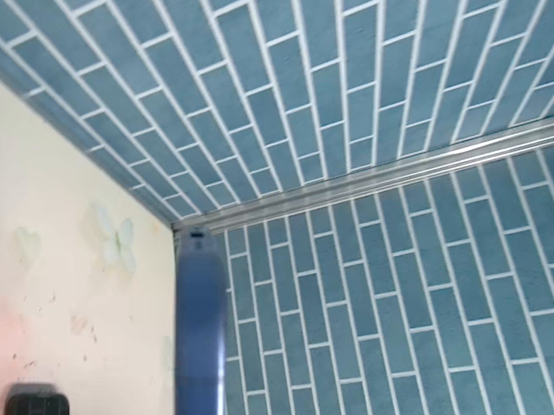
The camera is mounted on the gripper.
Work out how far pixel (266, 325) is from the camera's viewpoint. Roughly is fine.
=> 30 inches
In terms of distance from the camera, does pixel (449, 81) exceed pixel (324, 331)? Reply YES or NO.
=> NO
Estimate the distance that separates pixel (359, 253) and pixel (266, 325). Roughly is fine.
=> 8 inches
